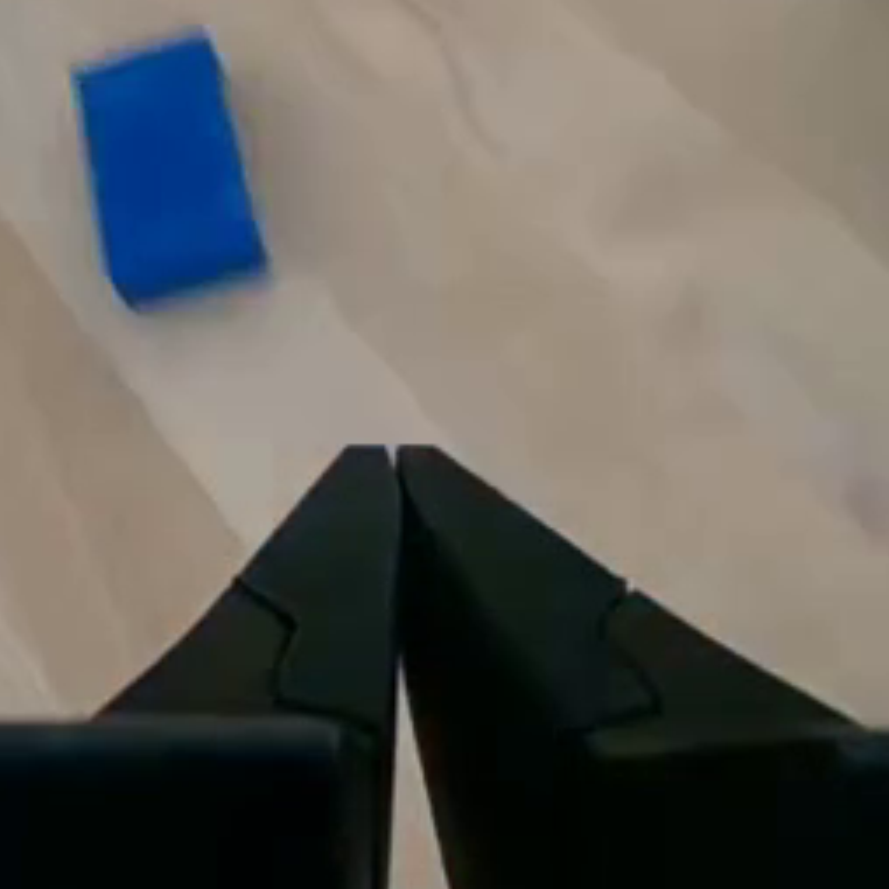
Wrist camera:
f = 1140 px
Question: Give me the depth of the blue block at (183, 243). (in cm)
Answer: In camera coordinates, the blue block at (183, 243) has a depth of 24.8 cm.

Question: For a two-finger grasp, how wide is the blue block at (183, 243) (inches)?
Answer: To fit around the blue block at (183, 243), the fingers should spread 1.4 in.

